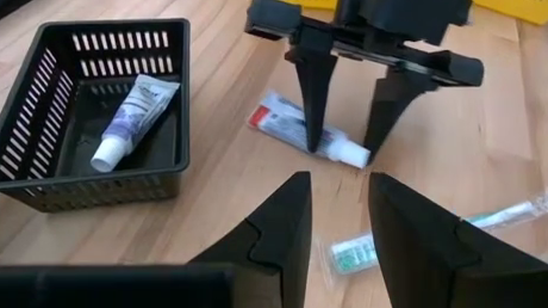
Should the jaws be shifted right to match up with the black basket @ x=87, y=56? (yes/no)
no
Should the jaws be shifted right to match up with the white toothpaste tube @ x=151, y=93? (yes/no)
no
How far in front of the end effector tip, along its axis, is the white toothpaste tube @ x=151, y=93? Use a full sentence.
The gripper's remaining advance to be level with the white toothpaste tube @ x=151, y=93 is 8.0 in.
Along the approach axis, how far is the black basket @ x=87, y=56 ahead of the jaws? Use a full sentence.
The forward distance from the fingertips along the gripper's axis to the black basket @ x=87, y=56 is 8.7 in.
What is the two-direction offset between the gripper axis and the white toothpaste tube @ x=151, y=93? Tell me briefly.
The gripper should go 5.4 in left and 1.1 in down.
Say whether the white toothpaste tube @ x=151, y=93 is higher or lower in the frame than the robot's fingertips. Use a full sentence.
The white toothpaste tube @ x=151, y=93 is higher in the frame.
